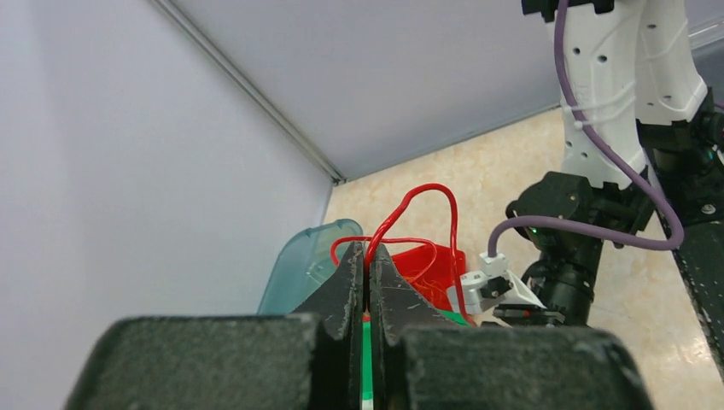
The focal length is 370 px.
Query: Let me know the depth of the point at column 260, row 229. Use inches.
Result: 34.6in
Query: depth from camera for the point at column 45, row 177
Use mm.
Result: 564mm
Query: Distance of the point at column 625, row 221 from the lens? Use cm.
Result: 36.7cm
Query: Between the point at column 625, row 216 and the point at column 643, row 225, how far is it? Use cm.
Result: 2.9cm
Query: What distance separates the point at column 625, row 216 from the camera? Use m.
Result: 0.366m
